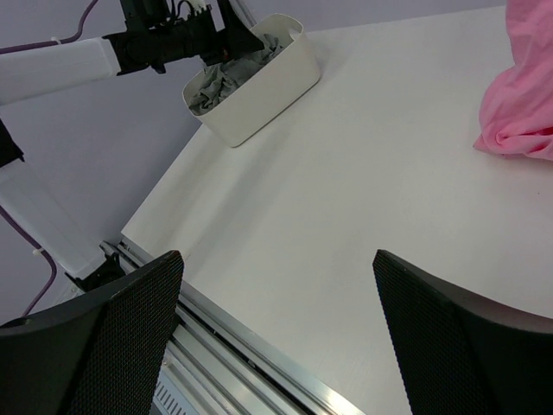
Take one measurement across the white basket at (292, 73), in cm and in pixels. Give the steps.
True size ≈ 27.3 cm
Edges: (203, 123), (306, 37)
Size in pixels = √((306 - 203)² + (123 - 37)²) = 134 px
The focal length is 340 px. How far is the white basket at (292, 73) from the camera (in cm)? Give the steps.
Depth = focal length · true size / size in pixels = 340 · 27.3 / 134 = 69.3 cm
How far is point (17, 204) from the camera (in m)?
0.443
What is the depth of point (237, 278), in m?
0.572
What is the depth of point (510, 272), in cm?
37.5
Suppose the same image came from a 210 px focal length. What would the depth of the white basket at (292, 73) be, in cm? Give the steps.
Depth = focal length · true size / size in pixels = 210 · 27.3 / 134 = 42.8 cm
